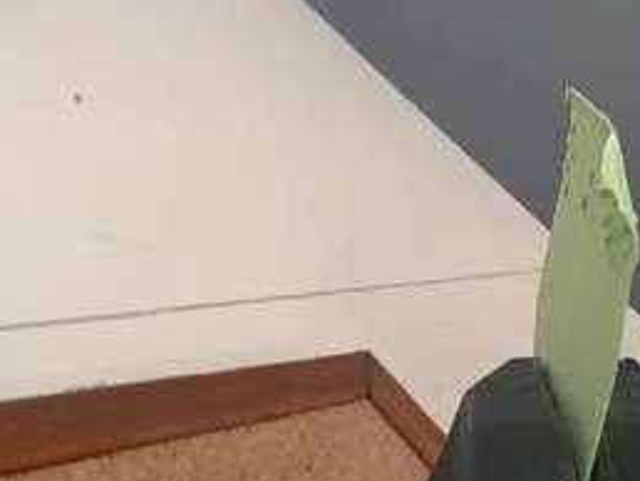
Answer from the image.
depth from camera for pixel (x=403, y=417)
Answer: 30.2 centimetres.
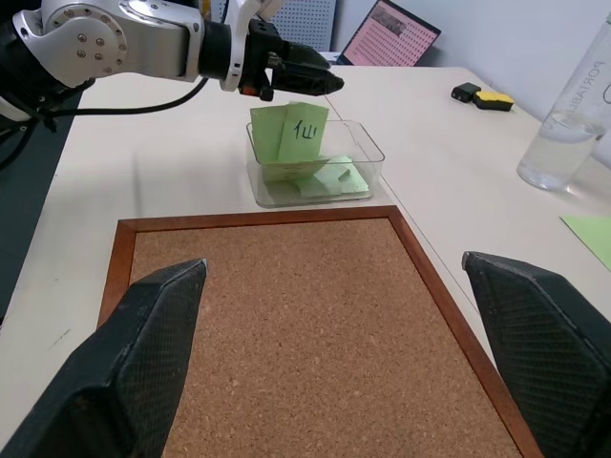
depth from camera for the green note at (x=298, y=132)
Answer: 43.3 centimetres.
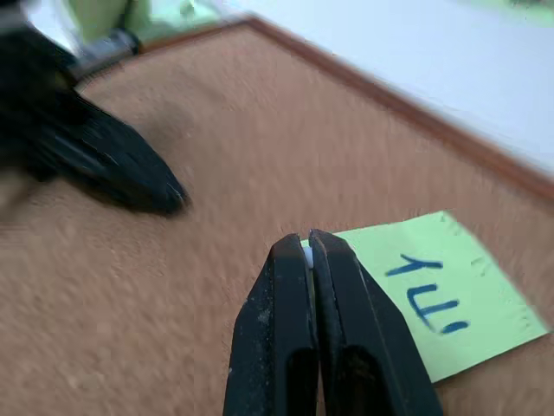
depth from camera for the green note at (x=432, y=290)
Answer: 12.2 centimetres.
